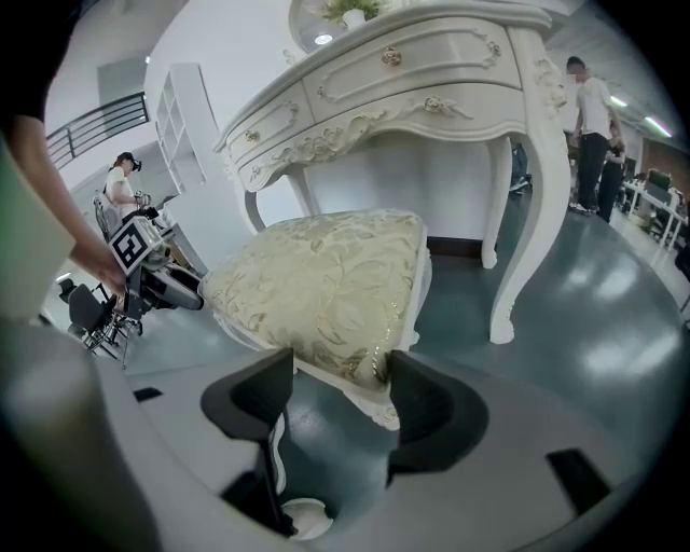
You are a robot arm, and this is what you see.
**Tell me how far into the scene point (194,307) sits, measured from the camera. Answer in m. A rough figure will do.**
0.21 m.

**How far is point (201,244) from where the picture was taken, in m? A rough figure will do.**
1.00 m.

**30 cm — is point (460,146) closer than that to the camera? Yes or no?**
No.

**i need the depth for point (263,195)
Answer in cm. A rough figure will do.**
109 cm.

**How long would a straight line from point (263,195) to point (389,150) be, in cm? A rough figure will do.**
95 cm.

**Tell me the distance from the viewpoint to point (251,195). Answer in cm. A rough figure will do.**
59 cm.

